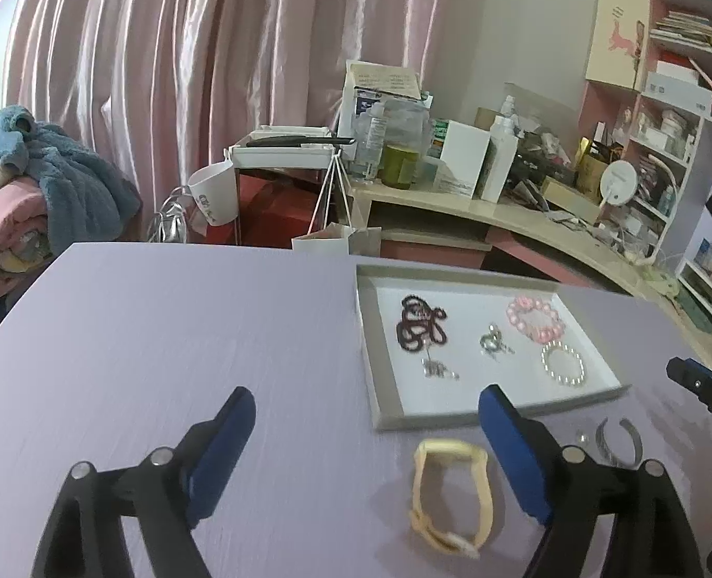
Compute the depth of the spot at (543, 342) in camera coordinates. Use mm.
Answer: ~324 mm.
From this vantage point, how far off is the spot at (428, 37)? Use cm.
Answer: ~71 cm.
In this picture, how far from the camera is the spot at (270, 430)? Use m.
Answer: ~0.21 m.
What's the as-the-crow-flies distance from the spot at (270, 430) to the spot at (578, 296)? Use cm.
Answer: ~50 cm.
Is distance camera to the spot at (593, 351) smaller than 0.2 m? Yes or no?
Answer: No.
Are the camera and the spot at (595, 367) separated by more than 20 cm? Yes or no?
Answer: Yes.
